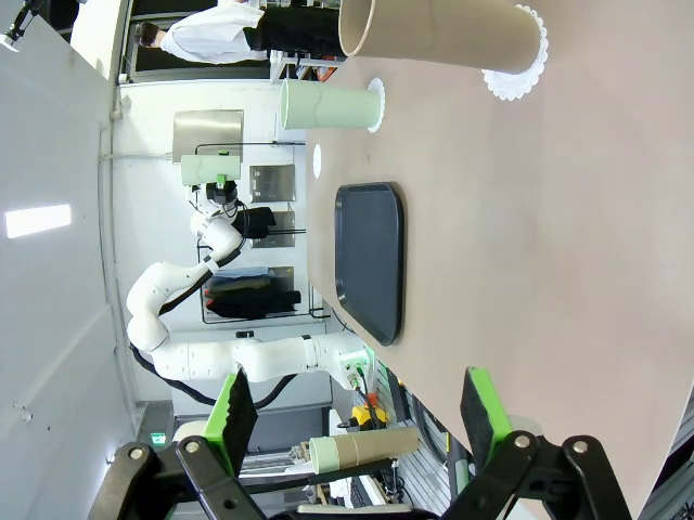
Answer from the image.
Question: farther from camera: the brown cup at [439, 33] than the spot at [454, 271]? True or false?
Answer: false

Question: How far is the spot at [159, 243] from me, looking through this camera, in cm?
Answer: 411.4

Question: Depth to the spot at [501, 309], please. (in cm)
Answer: 36.7

Question: Give me the direct distance from the spot at [501, 309] to the brown cup at [439, 33]. (in cm)
Answer: 25.8

Question: In this image, which is closer: the spot at [209, 289] or the spot at [38, 204]?
Answer: spot at [38, 204]

Question: The spot at [38, 204] and the spot at [638, 90]: distance, in cm?
Answer: 319.1

